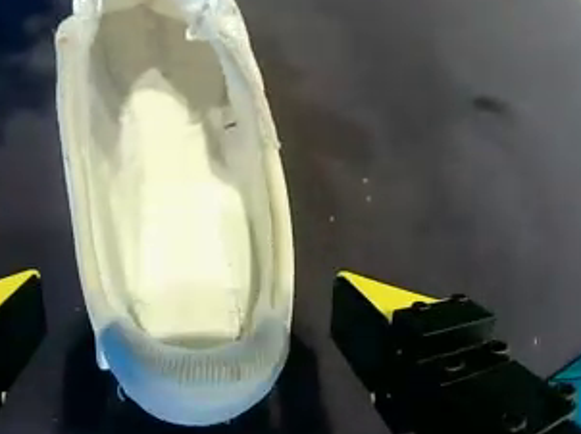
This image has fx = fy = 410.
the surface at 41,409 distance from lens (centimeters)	17
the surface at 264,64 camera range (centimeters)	25
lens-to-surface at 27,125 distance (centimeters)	20
